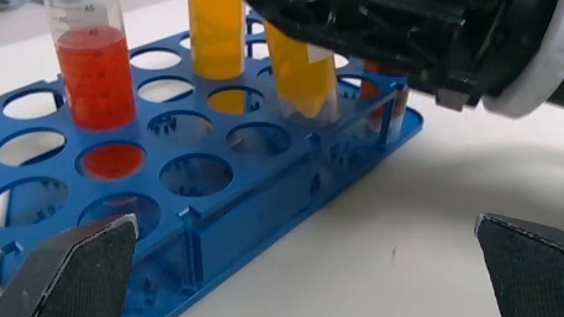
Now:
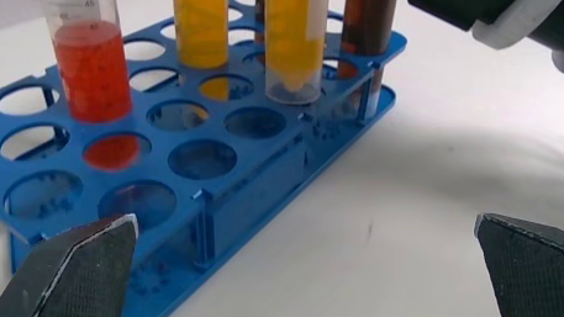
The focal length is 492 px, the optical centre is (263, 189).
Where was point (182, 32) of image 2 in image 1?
[196, 43]
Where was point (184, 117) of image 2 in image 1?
[188, 130]
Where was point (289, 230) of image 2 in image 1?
[293, 252]
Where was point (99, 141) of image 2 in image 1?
[97, 150]
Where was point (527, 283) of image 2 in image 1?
on the gripper
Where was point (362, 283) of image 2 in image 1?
[369, 313]
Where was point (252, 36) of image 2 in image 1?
[266, 51]
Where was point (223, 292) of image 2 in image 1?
out of view
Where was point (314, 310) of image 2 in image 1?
out of view
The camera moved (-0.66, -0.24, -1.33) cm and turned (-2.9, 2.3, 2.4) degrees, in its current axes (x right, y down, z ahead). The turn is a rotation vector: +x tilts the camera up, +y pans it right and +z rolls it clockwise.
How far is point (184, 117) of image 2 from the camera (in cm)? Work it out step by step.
Same point in image 1: (188, 130)
Lens distortion: small
Corrected for the turn = (188, 130) rotated by (2.9, -2.3, -2.4) degrees = (164, 108)
Shift in x = 164 − 184 = -20 px
Pixels from centre = 164 − 263 = -99 px
Depth = (focal length × move right − pixels from centre × move ahead) / shift = (492 × (-0.66) − (-99) × (-1.33)) / (-20) = (-324.72 − 131.67) / (-20) = -456.39 / (-20) = 22.8 cm
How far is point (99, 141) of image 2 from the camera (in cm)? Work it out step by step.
Same point in image 1: (97, 150)
Lens distortion: small
Corrected for the turn = (97, 150) rotated by (2.9, -2.3, -2.4) degrees = (72, 132)
Shift in x = 72 − 99 = -27 px
Pixels from centre = 72 − 263 = -191 px
Depth = (focal length × move right − pixels from centre × move ahead) / shift = (492 × (-0.66) − (-191) × (-1.33)) / (-27) = (-324.72 − 254.03) / (-27) = -578.75 / (-27) = 21.4 cm
